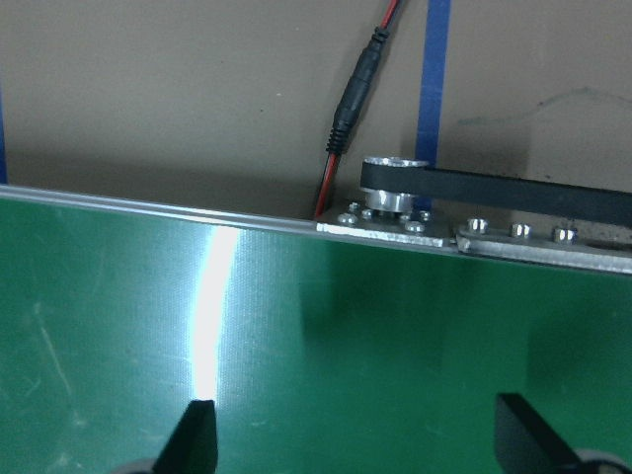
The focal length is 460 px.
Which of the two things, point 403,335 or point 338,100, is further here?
point 338,100

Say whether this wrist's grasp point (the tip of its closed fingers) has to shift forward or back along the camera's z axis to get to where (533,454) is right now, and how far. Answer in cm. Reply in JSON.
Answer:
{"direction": "back", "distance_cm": 4.2}

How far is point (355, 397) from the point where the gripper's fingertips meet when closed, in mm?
14

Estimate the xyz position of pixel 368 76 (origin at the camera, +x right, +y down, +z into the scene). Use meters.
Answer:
(0.021, -0.072, 0.208)

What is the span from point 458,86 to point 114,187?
18.7 centimetres

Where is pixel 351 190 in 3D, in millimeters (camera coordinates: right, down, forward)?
(14, -22, 225)

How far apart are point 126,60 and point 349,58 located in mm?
117

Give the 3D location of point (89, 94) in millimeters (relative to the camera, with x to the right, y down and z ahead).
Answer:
(-125, -75, 245)

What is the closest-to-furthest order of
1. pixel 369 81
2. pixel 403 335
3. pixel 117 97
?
pixel 403 335 < pixel 369 81 < pixel 117 97

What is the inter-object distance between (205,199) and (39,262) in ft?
0.269

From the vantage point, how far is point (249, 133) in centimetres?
23.1

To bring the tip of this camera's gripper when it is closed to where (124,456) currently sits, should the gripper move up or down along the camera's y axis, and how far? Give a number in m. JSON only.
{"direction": "down", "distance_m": 0.039}

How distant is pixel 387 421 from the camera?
173 mm

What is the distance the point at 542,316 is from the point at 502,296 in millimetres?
15

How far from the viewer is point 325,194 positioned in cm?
22.5

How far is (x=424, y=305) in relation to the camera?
16.1 centimetres

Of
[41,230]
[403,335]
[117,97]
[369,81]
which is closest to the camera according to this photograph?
[403,335]

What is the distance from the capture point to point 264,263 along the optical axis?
0.557ft

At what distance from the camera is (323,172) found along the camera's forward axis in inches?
8.92

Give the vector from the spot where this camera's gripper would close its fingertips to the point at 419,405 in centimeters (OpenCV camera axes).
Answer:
(2.5, 0.3, 0.9)

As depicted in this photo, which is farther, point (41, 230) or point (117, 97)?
point (117, 97)

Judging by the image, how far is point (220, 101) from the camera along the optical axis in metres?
0.231

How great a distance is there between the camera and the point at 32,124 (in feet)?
0.836

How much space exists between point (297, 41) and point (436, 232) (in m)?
0.120

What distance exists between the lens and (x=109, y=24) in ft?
0.772

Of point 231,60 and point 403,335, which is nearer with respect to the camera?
point 403,335

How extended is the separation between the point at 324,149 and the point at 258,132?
3.5 cm
